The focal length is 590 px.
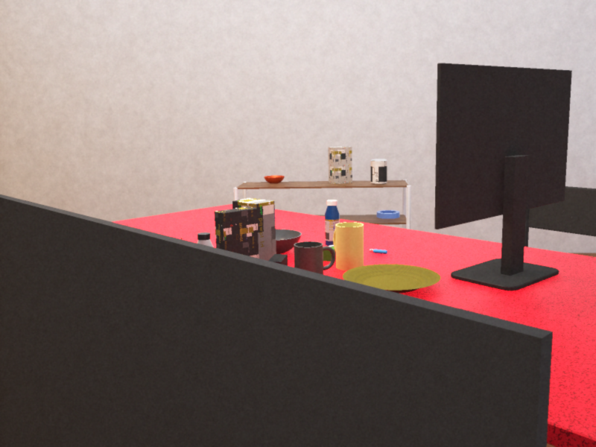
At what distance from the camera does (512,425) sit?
50.1cm

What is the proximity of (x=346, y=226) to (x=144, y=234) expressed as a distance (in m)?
0.691

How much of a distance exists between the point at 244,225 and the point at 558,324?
2.233ft

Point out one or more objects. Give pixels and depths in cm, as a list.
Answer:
- plate (392, 277): 138.7 cm
- mug (349, 245): 146.1 cm
- bottle (331, 221): 173.7 cm

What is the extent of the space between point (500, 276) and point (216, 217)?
2.158 ft

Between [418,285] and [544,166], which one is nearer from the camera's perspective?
[418,285]

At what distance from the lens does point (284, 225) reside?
209.6 cm

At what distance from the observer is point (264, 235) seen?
4.811 feet

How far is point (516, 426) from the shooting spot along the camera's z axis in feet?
1.634

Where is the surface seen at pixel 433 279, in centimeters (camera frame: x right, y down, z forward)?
(30.3, 12.4, 132.3)

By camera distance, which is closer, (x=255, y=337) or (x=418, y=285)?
(x=255, y=337)

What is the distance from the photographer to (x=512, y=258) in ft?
4.432

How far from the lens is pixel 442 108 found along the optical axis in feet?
3.816

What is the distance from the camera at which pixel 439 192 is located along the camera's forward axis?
119.0cm

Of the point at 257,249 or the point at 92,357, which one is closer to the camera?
the point at 92,357

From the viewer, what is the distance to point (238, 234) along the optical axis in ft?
4.430

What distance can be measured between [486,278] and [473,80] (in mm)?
440

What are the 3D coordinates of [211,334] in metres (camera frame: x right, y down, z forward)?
(-0.121, 0.154, 0.826)
